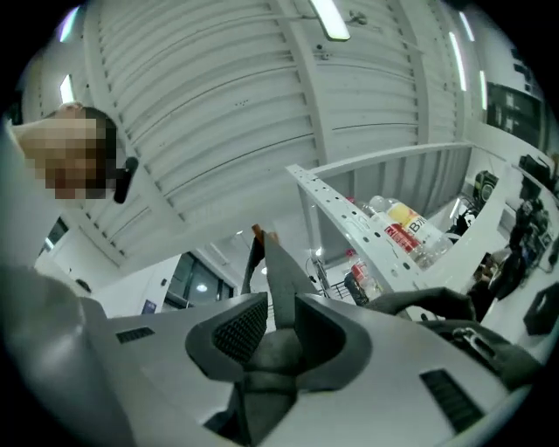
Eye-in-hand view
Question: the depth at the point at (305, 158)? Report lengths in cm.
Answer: Roughly 133.1cm.

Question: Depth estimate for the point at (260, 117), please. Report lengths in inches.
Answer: Roughly 40.3in.

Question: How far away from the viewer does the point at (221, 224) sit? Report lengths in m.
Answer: Roughly 1.275m.

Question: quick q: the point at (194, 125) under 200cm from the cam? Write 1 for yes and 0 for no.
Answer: 1

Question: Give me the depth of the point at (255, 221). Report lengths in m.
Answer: Roughly 1.340m.

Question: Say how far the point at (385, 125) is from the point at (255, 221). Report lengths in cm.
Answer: Roughly 206.0cm.

